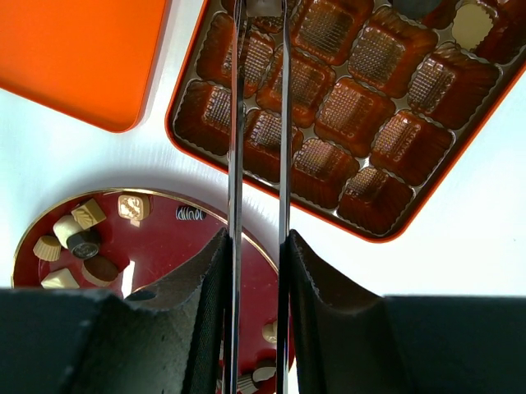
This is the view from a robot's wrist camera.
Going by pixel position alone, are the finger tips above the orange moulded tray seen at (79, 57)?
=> No
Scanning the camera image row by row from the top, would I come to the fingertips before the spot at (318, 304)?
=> Yes
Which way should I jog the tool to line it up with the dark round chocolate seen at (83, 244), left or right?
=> Left
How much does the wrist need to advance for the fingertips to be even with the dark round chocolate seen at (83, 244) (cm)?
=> 7 centimetres
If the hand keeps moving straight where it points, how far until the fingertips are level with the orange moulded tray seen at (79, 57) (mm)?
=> 170 millimetres
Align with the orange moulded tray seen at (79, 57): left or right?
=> Left
